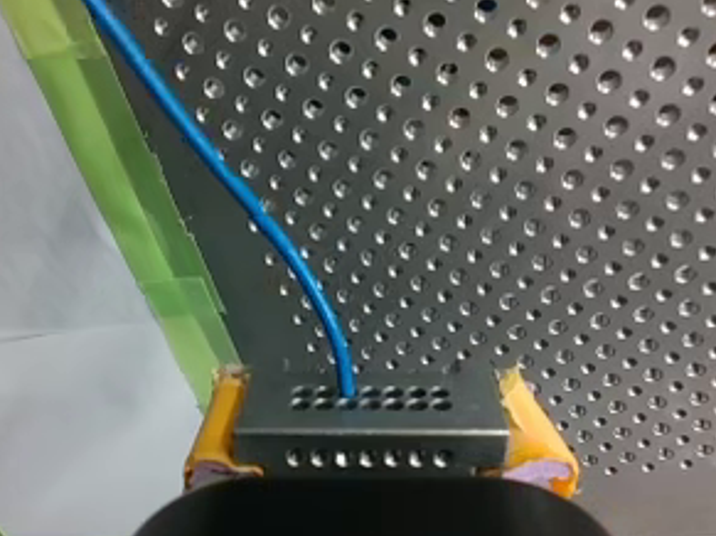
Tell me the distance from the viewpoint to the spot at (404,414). 11.1 cm or so.
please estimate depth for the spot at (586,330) I'd estimate 37.0 cm.
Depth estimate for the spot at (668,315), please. Around 35.6 cm.
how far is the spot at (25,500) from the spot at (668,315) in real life Just about 47.5 cm.
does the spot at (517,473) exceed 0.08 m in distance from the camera yes
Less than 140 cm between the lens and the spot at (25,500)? yes
